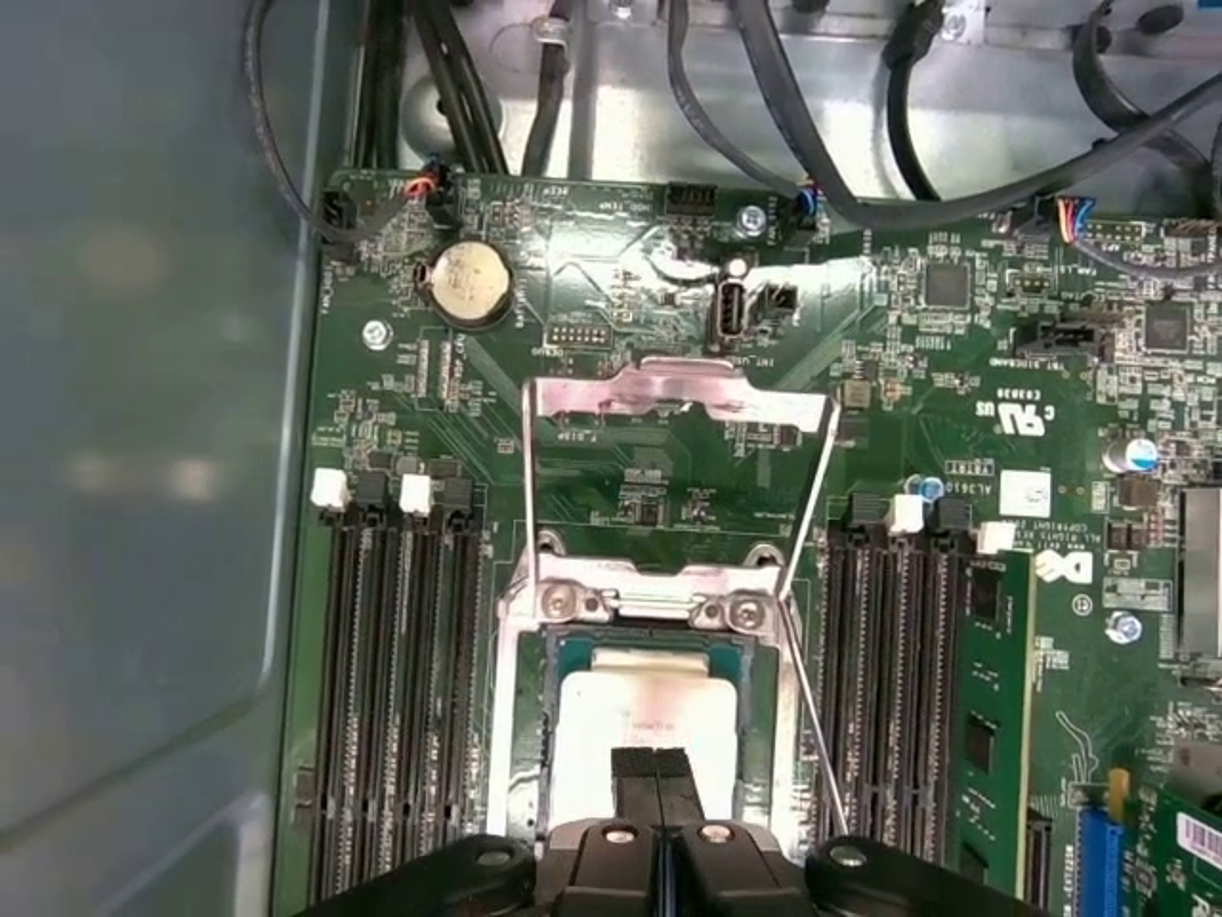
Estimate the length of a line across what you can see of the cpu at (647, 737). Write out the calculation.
Physical size ≈ 4.5 cm
Edge pixels: (552, 737), (737, 737)
Size in pixels = 737 - 552 = 185 px
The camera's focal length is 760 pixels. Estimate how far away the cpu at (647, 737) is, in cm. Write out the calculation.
Depth = focal length × physical size / size in pixels = 760 × 4.5 / 185 = 18.5 cm
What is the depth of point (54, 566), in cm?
11.0
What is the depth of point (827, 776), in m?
0.188
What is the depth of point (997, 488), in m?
0.193
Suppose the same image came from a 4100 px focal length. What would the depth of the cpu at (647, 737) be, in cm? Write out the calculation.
Depth = focal length × physical size / size in pixels = 4100 × 4.5 / 185 = 99.7 cm
